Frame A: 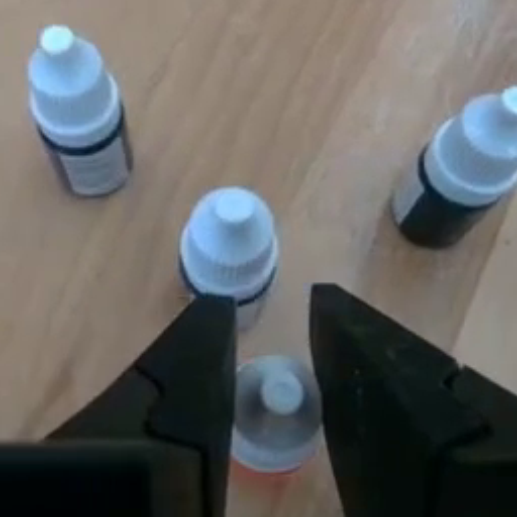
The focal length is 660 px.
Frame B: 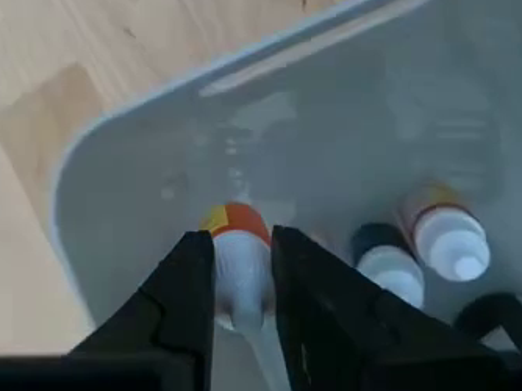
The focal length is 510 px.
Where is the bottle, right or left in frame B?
right
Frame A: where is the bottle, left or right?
left
